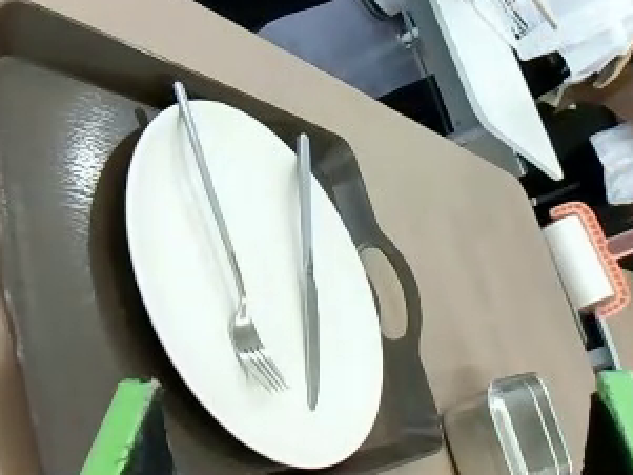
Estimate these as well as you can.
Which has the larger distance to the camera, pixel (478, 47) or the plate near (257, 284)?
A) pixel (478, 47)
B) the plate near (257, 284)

A

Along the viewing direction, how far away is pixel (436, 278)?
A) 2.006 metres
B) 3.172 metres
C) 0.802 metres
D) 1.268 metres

C

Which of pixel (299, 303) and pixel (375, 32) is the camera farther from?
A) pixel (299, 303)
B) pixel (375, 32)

B

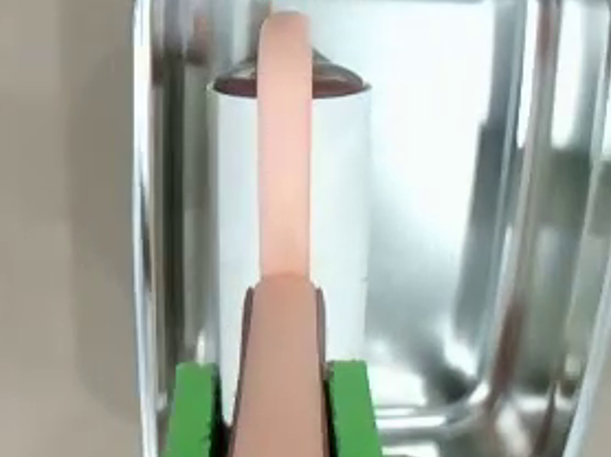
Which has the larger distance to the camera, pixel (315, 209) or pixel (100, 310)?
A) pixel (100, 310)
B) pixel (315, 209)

A

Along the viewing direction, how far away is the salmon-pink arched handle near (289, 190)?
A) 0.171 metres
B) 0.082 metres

A

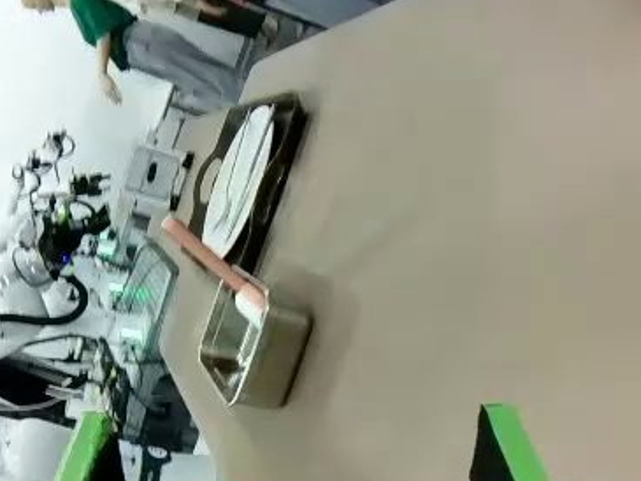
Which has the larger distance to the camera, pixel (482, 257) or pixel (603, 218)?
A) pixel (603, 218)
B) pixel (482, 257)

B

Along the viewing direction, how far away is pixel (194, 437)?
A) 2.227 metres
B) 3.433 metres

A

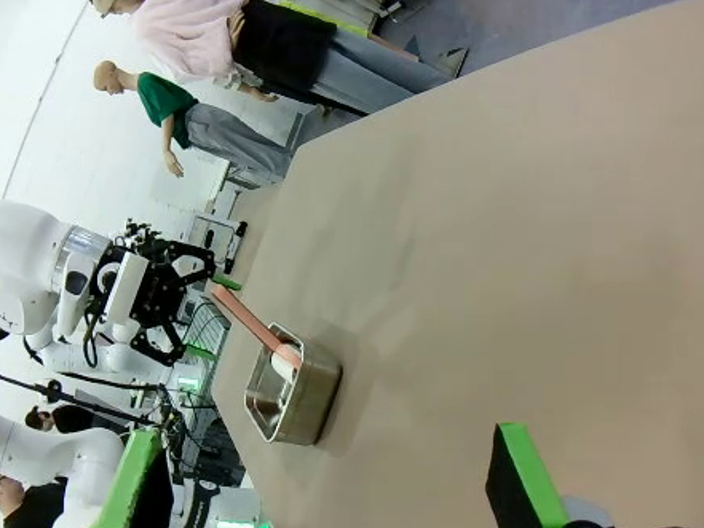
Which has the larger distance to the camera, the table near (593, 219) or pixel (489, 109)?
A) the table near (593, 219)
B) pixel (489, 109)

B

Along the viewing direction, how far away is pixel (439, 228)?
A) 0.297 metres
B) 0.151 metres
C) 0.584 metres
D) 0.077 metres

C

